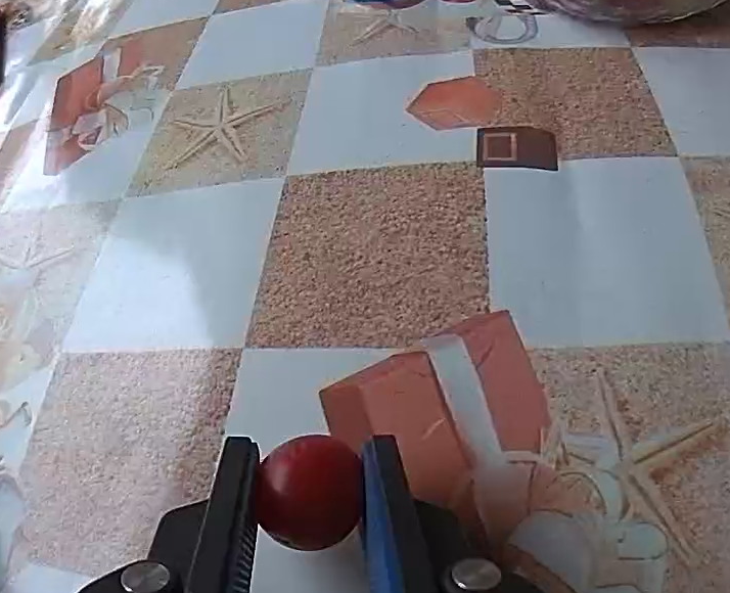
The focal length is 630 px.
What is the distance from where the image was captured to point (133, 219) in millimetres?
207

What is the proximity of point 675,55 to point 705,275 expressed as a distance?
107mm

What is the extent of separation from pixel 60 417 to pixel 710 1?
0.27m

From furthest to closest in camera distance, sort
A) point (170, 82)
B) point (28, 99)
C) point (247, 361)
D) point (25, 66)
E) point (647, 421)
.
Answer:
1. point (25, 66)
2. point (28, 99)
3. point (170, 82)
4. point (247, 361)
5. point (647, 421)

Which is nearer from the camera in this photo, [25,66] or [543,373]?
[543,373]

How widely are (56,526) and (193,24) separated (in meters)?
0.25

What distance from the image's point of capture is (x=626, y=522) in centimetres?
12.0

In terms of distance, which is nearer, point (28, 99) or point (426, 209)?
point (426, 209)

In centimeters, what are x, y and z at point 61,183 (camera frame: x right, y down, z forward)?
(-12.2, -4.6, 23.0)

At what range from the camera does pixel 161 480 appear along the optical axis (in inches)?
5.70

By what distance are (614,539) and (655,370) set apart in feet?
0.14

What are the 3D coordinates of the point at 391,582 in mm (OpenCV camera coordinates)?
(4, 36, 75)

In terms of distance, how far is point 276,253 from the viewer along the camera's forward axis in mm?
183

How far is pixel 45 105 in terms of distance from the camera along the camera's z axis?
275 millimetres

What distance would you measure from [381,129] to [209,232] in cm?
6.8

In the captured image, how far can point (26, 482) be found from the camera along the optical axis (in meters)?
0.15

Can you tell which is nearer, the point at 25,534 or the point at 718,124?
the point at 25,534

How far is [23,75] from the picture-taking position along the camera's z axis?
311 millimetres

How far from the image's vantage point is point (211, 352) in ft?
0.54

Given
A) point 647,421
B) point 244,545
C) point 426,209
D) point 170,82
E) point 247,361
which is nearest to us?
point 244,545

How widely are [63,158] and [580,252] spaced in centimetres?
20.6

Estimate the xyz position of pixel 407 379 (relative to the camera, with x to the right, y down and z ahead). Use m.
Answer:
(0.010, 0.020, 0.151)

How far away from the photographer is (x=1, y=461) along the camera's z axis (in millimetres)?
157
